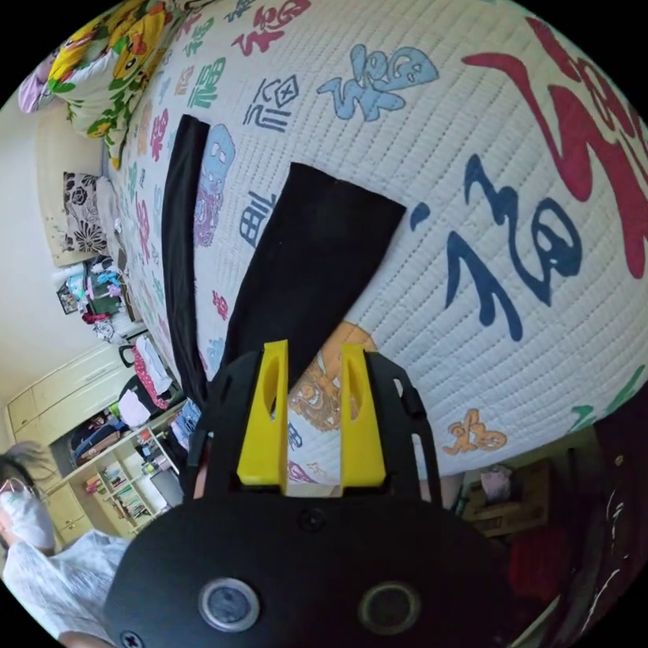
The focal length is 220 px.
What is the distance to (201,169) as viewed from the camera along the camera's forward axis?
0.779 ft

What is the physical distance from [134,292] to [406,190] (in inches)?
62.05

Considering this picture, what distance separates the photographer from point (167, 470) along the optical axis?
1931 mm

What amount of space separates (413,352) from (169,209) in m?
0.439

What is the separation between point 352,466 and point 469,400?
135 mm

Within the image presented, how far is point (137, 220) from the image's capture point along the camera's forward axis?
528 mm

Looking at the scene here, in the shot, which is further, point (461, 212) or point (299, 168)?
point (299, 168)

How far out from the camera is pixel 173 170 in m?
0.264

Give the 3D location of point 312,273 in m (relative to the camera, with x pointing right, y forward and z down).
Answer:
(-0.009, 0.184, -0.042)

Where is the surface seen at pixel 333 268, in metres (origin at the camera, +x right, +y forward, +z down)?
(0.007, 0.171, -0.043)

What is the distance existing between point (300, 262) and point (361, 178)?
0.084 meters

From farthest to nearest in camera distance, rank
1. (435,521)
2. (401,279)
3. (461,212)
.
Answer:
(401,279) → (461,212) → (435,521)

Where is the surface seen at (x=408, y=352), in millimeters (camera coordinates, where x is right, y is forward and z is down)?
(65, 163, 21)

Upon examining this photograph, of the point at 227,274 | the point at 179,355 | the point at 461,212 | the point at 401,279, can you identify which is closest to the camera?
the point at 461,212

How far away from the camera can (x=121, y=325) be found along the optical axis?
1684 mm

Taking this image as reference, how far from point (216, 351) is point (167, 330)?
0.478 metres

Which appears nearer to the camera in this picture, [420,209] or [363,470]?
[363,470]

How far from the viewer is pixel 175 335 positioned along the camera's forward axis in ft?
1.797

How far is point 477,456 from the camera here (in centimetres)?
15.4

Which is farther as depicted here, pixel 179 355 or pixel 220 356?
pixel 179 355

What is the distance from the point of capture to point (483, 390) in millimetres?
135

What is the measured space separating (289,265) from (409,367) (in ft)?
0.439

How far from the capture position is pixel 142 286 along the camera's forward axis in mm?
798
